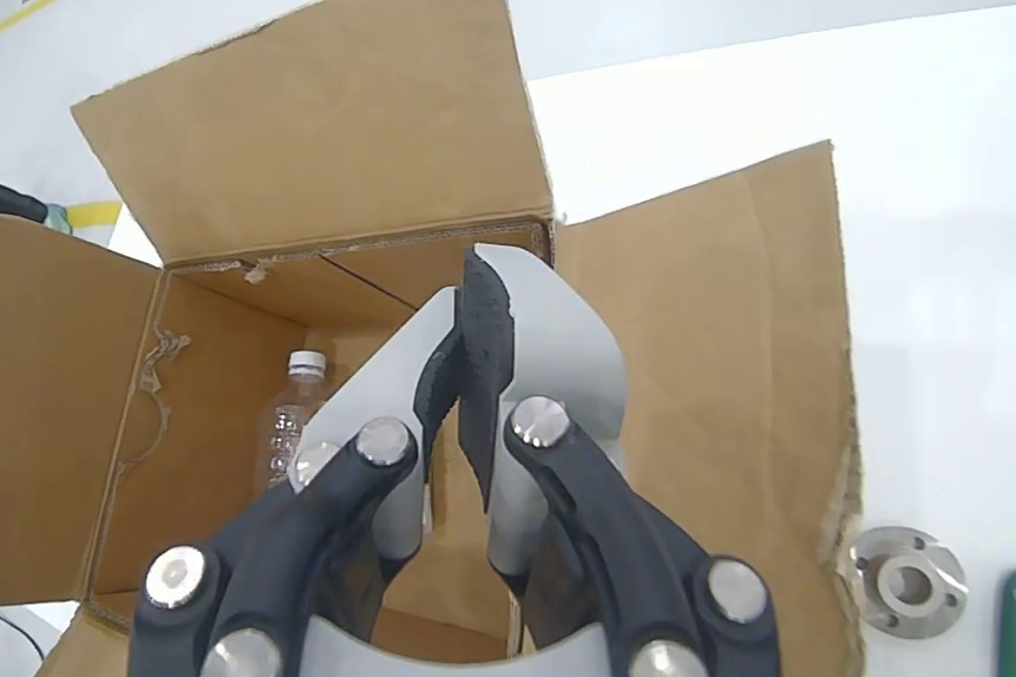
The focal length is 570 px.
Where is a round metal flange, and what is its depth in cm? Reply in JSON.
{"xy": [906, 579], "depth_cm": 27.7}
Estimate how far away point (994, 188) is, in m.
0.311
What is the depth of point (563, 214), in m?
0.450
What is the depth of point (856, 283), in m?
0.335
